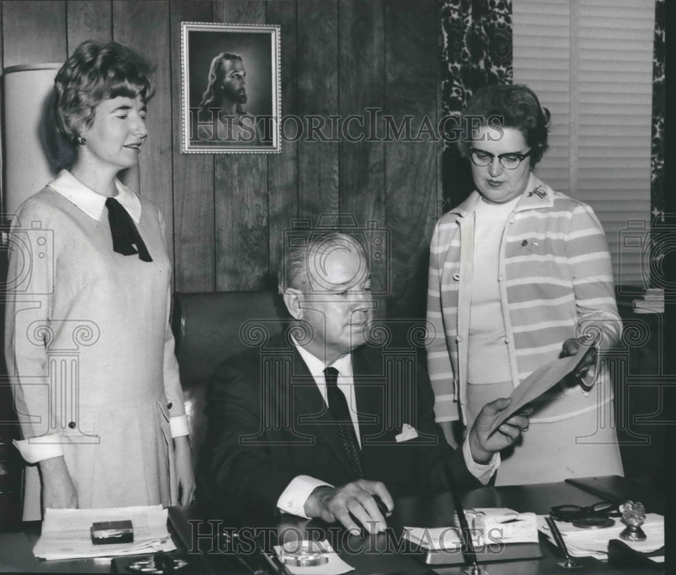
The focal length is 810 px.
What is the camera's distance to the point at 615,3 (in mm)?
3605

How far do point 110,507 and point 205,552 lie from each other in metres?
0.60

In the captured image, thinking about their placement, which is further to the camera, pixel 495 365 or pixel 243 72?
pixel 243 72

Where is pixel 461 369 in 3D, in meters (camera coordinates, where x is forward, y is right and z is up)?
(2.38, 0.36, -0.24)

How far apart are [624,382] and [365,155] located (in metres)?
1.46

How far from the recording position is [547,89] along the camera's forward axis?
3.53 m

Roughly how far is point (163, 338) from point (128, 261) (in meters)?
0.22

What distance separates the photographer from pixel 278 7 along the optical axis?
3166 mm

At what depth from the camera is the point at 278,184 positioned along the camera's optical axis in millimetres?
3246

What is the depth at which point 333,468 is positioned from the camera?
6.36ft

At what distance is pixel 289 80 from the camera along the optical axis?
321 centimetres

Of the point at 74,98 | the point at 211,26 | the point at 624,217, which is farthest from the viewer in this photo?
the point at 624,217

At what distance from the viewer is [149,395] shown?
2033 millimetres

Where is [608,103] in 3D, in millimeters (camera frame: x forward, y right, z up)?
(3627, 1209, 821)

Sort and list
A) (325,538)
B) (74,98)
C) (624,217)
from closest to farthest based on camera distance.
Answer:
(325,538), (74,98), (624,217)

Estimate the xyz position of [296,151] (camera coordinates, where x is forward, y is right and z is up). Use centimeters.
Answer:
(325, -17, 55)

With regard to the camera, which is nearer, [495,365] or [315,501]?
[315,501]

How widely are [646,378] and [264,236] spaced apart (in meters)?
1.71

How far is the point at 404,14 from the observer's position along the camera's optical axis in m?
3.31

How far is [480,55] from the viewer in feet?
11.0

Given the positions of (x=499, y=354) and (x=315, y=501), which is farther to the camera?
(x=499, y=354)

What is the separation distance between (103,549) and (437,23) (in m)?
2.61

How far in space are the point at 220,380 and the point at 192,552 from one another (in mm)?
577
